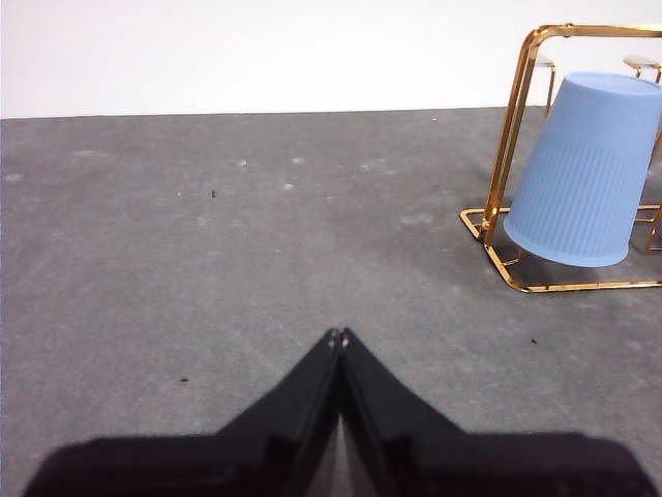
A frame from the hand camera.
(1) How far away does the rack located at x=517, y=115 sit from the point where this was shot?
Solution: 34.4 cm
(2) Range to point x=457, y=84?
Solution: 73.7 cm
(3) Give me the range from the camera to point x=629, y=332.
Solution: 31.7 cm
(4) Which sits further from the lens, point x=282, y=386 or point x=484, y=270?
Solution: point x=484, y=270
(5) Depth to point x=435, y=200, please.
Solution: 47.7 cm
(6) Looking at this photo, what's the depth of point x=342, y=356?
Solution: 11.0 cm
